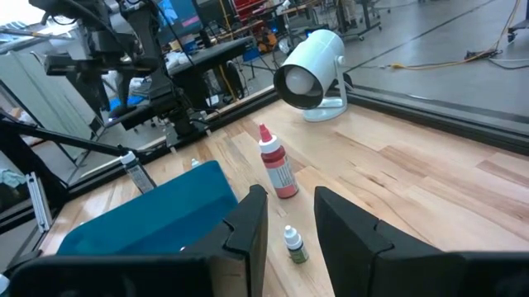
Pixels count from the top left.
**Question:** Per the end effector's camera, does it need to go up or down to point at the blue bin located at (164, 219)?
A) up B) down
**Answer:** B) down

**Question:** Check the distance from my fingertips to the red-tipped bottle located at (274, 157).
A) 10.3in B) 16.7in
**Answer:** A) 10.3in

**Question:** Horizontal alignment with the blue bin located at (164, 219) requires moving which way, left or right?
A) left B) right
**Answer:** A) left

**Question:** If the hand keeps moving straight where it points, how far until the fingertips are level with the blue bin located at (164, 219)?
A) 6.4in B) 11.1in
**Answer:** B) 11.1in

